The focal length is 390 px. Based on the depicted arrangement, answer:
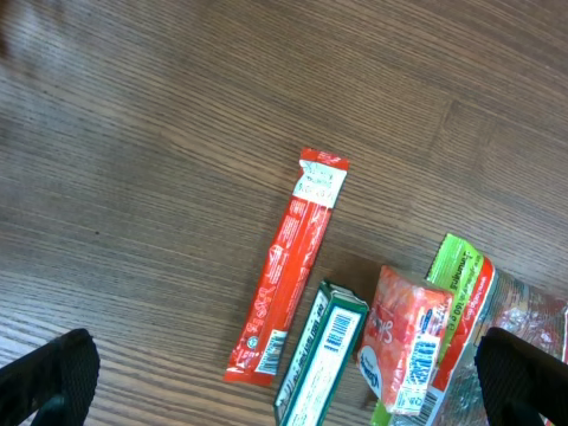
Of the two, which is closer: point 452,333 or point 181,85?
point 181,85

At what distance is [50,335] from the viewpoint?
22.9cm

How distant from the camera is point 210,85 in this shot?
0.23 metres

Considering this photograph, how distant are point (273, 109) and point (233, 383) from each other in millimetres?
178

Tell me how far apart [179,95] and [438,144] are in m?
0.17

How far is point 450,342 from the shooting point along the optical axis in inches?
9.81

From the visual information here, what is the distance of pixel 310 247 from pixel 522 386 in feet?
0.55

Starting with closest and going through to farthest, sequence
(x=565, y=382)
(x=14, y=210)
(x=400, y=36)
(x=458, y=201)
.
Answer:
(x=565, y=382)
(x=14, y=210)
(x=400, y=36)
(x=458, y=201)

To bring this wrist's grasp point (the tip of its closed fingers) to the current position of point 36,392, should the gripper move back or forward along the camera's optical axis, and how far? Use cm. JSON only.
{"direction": "back", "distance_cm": 2.2}

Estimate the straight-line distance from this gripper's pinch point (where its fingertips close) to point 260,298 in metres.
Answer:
0.14

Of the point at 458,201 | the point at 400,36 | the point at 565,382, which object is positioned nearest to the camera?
the point at 565,382

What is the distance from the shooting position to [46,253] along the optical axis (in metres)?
0.22

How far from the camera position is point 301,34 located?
23.3 cm

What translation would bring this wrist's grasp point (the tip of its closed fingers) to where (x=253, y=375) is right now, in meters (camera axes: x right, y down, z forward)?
(-0.020, 0.070, 0.150)

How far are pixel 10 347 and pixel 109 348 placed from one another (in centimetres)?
5.5

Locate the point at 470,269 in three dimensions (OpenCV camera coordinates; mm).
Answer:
(125, 38, 255)

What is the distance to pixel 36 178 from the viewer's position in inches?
8.57

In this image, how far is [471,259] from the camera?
0.26 meters

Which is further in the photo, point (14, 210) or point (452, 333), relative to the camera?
point (452, 333)

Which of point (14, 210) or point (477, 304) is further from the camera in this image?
point (477, 304)

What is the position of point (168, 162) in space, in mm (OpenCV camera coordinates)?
(-68, -30, 228)

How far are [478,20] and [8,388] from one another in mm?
301

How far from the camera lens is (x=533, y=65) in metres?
0.26

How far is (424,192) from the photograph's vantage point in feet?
0.85

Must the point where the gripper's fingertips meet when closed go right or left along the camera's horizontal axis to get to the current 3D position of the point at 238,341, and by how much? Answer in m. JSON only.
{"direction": "left", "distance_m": 0.029}

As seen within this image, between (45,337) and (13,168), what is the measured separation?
101mm

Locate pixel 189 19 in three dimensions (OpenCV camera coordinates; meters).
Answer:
(-0.054, -0.111, 0.221)
